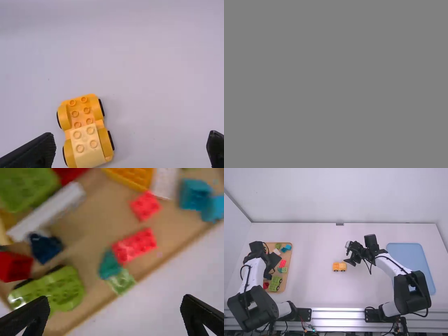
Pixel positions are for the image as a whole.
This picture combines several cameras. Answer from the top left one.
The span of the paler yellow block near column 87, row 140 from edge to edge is 5.0 centimeters.
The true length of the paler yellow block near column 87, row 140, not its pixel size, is 9.1 centimeters.
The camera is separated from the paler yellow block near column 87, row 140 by 18.5 centimeters.
